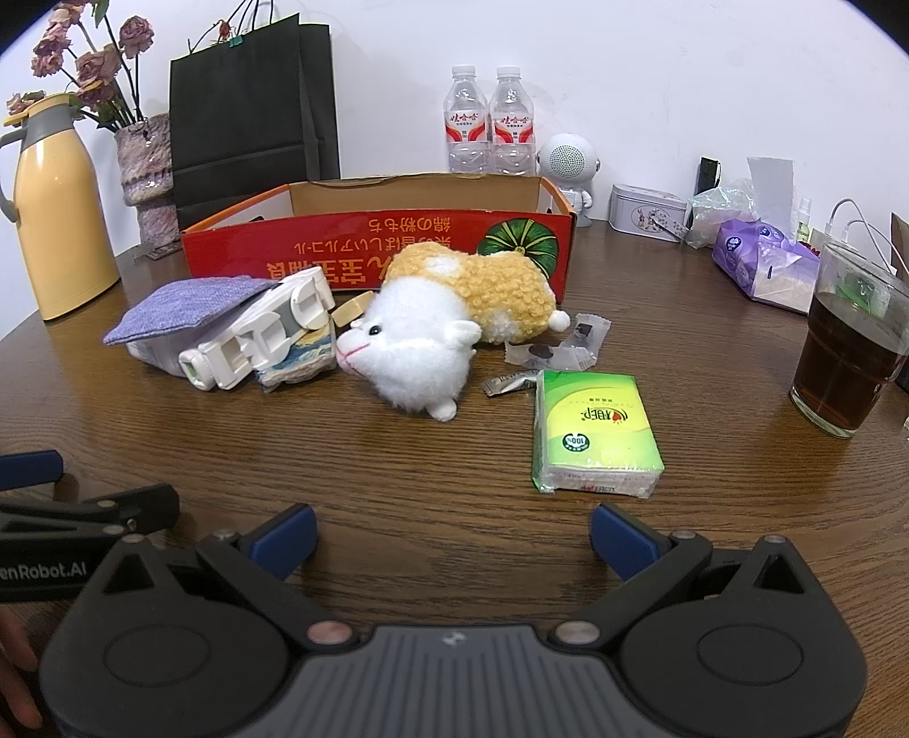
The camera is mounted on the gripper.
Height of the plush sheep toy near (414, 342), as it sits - 2 inches
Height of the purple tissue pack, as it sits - 3 inches
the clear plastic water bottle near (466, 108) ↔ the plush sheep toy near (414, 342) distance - 19 inches
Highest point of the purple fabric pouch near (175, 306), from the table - 2 inches
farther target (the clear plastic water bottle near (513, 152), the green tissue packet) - The clear plastic water bottle
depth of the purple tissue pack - 13 inches
